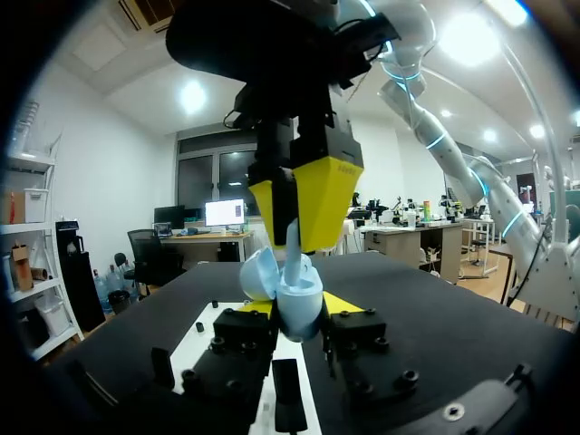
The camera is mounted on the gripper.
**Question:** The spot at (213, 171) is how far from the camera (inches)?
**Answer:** 110.2

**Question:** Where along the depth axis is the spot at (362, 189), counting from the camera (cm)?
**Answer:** 262.6

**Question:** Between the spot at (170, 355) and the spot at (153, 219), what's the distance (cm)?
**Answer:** 303.9

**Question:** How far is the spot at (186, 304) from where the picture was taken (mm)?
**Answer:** 302

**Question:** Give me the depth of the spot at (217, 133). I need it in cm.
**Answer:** 277.5

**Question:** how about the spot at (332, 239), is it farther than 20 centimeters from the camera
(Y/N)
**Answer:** N.

